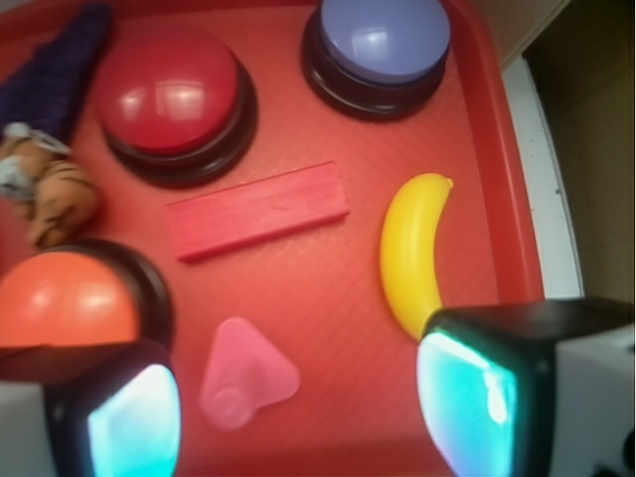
[request] Give a pixel on a red block, and its distance along the optical axis in centimetres.
[reply] [257, 211], 17 centimeters
